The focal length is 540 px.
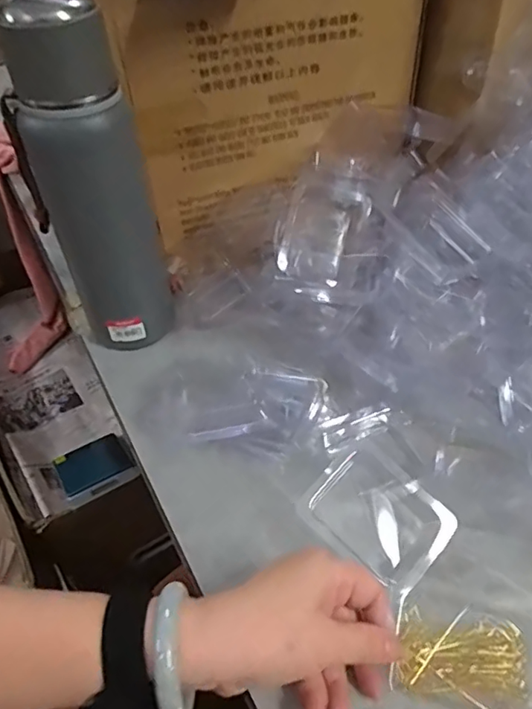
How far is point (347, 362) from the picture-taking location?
0.472 m

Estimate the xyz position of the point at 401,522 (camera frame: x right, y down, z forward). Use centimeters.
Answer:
(9.8, 12.2, 38.2)

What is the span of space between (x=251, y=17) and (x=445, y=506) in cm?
41.9

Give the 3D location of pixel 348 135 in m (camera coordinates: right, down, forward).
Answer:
(0.084, -0.218, 0.555)

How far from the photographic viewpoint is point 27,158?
413 millimetres

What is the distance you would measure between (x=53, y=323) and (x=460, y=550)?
90.4cm

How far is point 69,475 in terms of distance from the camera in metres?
0.834

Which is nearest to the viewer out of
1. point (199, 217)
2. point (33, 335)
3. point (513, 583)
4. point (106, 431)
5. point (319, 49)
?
point (513, 583)

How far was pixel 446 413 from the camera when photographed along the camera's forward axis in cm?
44.0

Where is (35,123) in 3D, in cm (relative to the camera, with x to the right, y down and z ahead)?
(-15.7, -15.6, 38.2)

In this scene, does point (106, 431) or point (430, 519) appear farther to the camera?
point (106, 431)

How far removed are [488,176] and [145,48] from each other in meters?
0.297

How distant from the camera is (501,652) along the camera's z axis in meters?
0.304

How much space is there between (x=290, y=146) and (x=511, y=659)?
0.467 metres

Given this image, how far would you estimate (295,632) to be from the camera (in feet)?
0.870

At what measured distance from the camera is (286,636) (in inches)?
10.35

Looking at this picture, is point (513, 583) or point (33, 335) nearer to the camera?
point (513, 583)

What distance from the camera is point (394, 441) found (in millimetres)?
424

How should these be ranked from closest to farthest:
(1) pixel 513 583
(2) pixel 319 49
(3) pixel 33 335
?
1. (1) pixel 513 583
2. (2) pixel 319 49
3. (3) pixel 33 335

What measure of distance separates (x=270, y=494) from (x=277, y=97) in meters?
0.358

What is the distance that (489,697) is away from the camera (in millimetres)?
303

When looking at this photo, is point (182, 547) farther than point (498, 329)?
No

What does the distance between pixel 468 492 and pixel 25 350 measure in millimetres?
897
